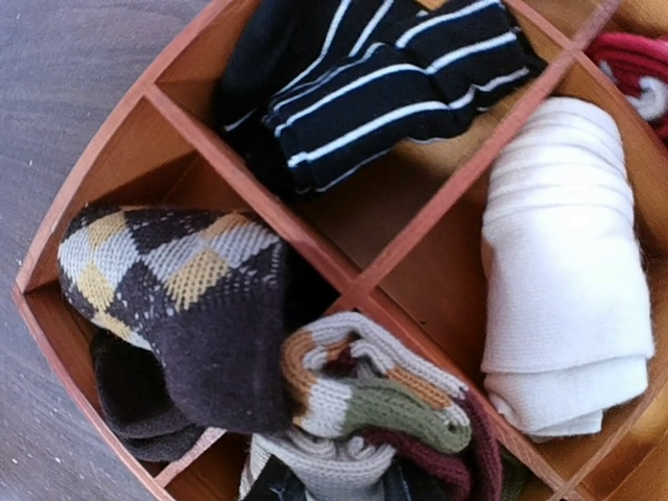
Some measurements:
Which object, the spot at (473, 375) or the spot at (374, 317), has more distance to the camera?
the spot at (473, 375)
Which object, the spot at (80, 271) or the spot at (422, 407), has more distance to the camera?
the spot at (80, 271)
Judge whether the spot at (238, 390) lies more than 1.2 inches away from the camera. Yes or no?
yes
Not the pixel distance, the real one: how far is the spot at (80, 271) from the spot at (590, 437)?
6.6 inches
In the actual world, the spot at (374, 317) is how far from the spot at (585, 410)?
2.5 inches
